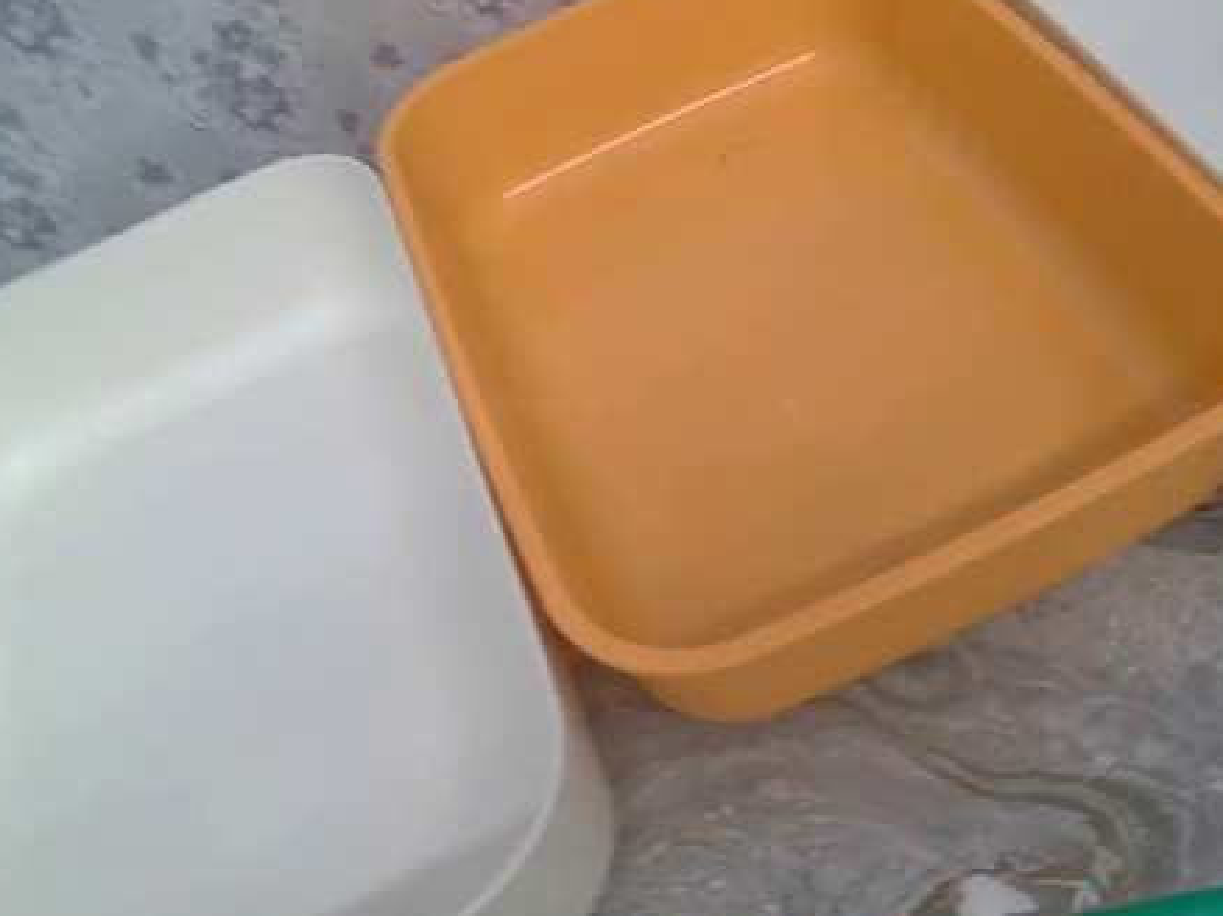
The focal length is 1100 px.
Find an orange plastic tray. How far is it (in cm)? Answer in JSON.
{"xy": [841, 319], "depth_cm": 44.4}
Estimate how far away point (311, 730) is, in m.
0.398
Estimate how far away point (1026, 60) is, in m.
0.406
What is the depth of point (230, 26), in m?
0.457
